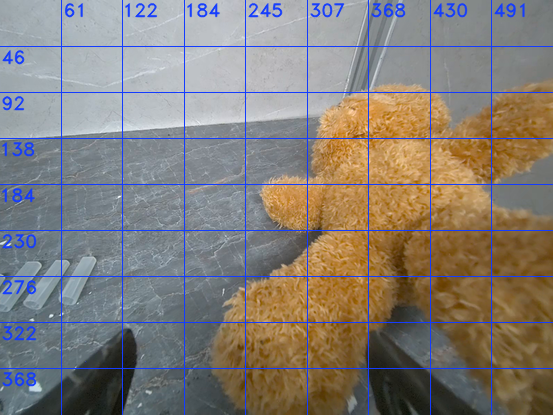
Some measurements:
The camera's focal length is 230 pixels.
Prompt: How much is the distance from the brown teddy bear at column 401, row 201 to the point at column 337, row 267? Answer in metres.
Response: Roughly 0.069 metres

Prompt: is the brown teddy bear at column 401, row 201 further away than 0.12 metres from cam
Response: Yes

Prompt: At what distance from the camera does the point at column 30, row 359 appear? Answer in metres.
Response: Roughly 0.146 metres

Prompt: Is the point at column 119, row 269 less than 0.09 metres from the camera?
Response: No

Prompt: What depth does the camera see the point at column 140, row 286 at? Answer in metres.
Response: Roughly 0.190 metres

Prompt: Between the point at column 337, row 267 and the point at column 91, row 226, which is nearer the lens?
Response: The point at column 337, row 267

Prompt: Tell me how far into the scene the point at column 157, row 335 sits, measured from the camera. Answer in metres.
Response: Roughly 0.166 metres

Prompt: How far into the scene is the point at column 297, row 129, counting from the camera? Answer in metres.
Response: Roughly 0.410 metres

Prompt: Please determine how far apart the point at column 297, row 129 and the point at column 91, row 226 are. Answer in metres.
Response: Roughly 0.328 metres

